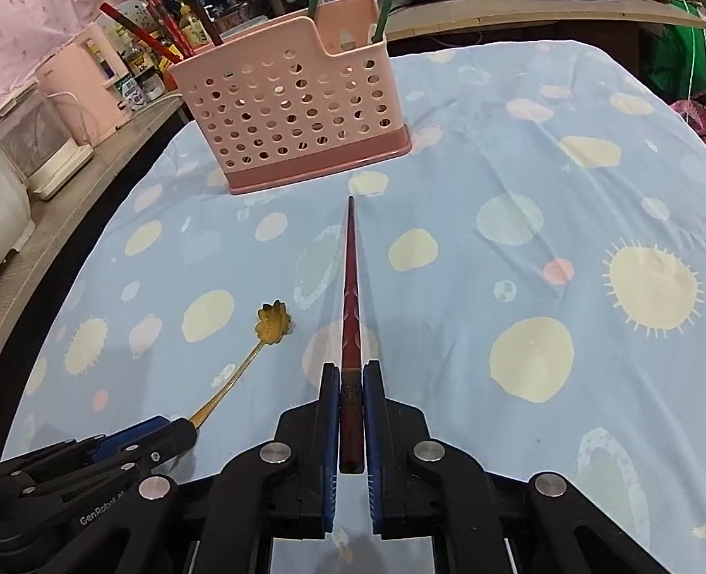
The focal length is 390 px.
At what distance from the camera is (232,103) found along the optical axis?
11.76 inches

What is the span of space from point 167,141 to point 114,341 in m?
0.50

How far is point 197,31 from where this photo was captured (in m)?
0.92

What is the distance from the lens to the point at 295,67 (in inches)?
10.98

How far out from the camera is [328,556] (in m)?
0.15

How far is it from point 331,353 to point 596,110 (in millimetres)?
334

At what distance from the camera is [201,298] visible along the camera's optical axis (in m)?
0.29

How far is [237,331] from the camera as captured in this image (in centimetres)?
25.8

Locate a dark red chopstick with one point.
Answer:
[350, 285]

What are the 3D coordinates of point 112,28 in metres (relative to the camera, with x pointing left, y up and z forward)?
(0.751, 0.800, 0.843)

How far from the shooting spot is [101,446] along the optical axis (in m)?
0.18

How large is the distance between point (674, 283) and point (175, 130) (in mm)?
804

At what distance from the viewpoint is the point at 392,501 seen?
64 mm

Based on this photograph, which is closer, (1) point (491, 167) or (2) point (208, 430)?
(2) point (208, 430)

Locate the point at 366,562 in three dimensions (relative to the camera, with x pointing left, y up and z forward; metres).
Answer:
(-0.006, -0.124, 0.145)

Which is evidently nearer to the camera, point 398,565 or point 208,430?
point 398,565

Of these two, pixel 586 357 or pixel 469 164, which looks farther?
pixel 469 164

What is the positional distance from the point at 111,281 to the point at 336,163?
0.853ft
